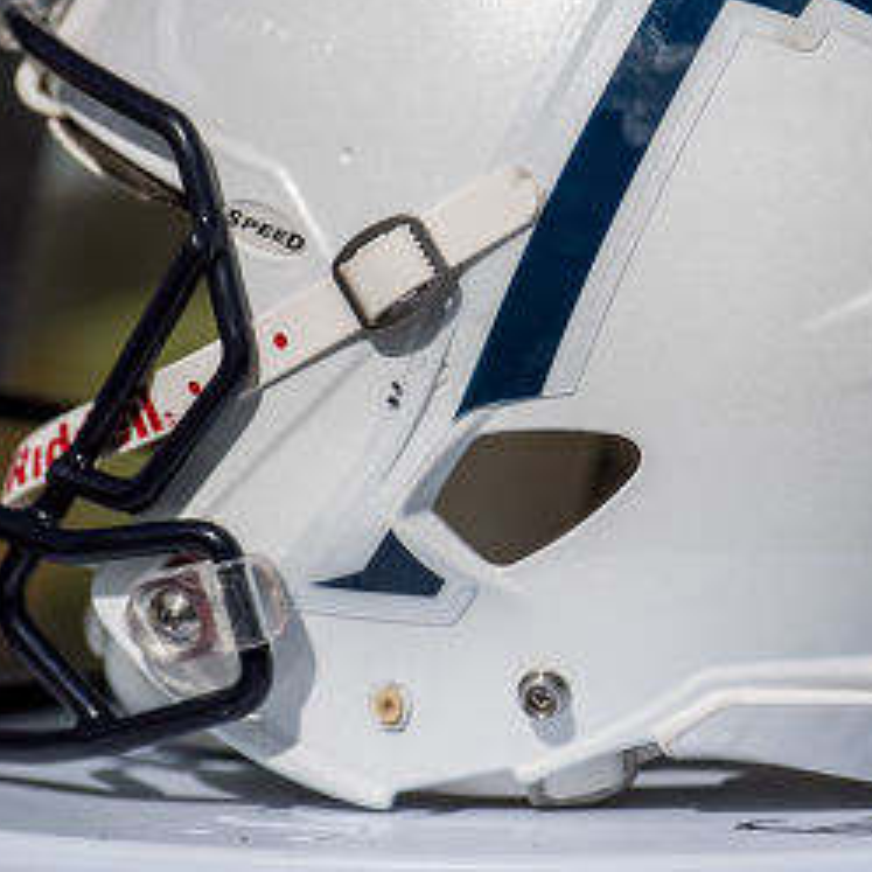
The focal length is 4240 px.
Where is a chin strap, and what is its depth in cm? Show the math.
Position in the image: (316, 309)
Endpoints: (1, 492), (541, 190)
Span in pixels = √((541 − 1)² + (492 − 190)²) = 619 px
True span ≈ 13.7 cm
Distance from the camera = focal length × true span ÷ span in pixels = 4240 × 13.7 ÷ 619 = 93.8 cm
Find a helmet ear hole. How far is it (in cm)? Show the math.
Position in the image: (530, 488)
Endpoints: (443, 520), (639, 450)
Span in pixels = √((639 − 443)² + (520 − 450)²) = 208 px
True span ≈ 5.1 cm
Distance from the camera = focal length × true span ÷ span in pixels = 4240 × 5.1 ÷ 208 = 104.0 cm
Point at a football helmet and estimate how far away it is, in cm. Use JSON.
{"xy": [614, 260], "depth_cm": 93.6}
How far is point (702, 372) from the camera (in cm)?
93.7
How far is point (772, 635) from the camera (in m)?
0.953
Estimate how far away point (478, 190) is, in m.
0.938
